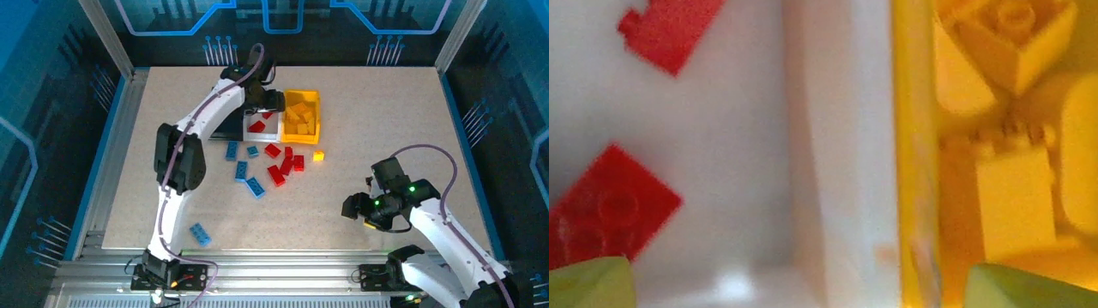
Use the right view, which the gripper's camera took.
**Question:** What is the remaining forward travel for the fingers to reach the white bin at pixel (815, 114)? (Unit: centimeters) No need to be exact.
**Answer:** 8

